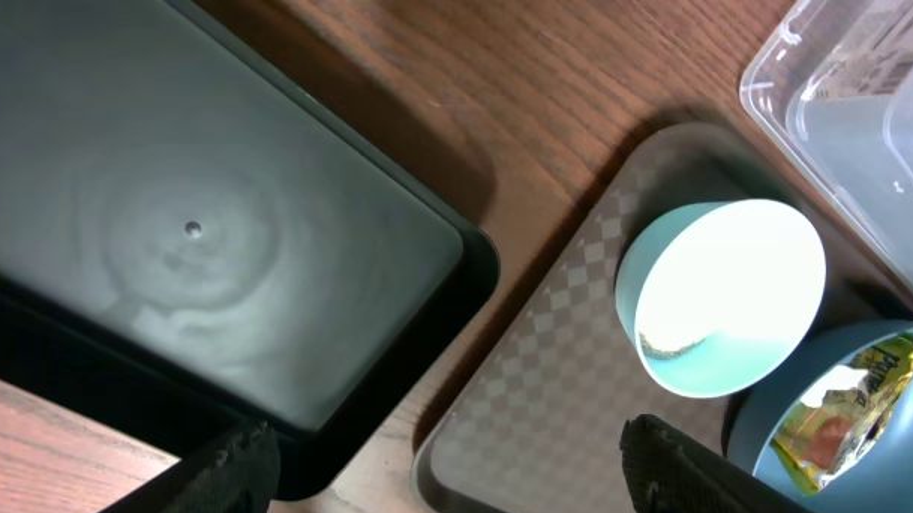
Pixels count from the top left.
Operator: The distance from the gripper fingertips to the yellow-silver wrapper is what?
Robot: around 353 millimetres
